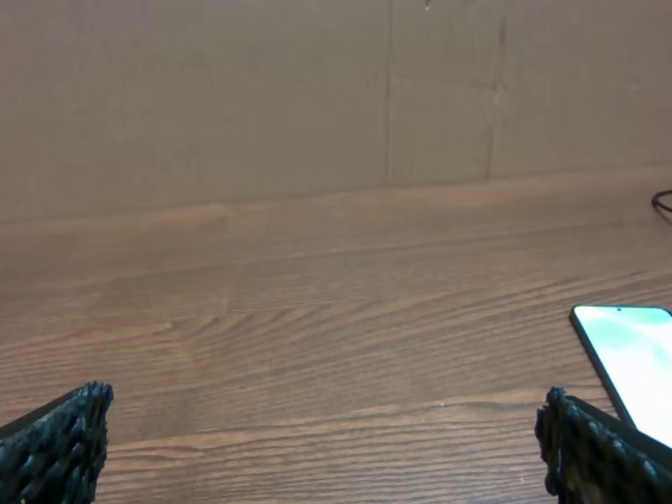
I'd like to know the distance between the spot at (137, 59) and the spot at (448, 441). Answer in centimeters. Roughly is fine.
51 cm
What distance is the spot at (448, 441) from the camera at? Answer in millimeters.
280 mm
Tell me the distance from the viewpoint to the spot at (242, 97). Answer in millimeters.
557 mm
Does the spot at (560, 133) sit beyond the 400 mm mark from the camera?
Yes
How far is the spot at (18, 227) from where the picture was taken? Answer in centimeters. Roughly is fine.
57 cm
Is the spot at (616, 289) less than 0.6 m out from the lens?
Yes
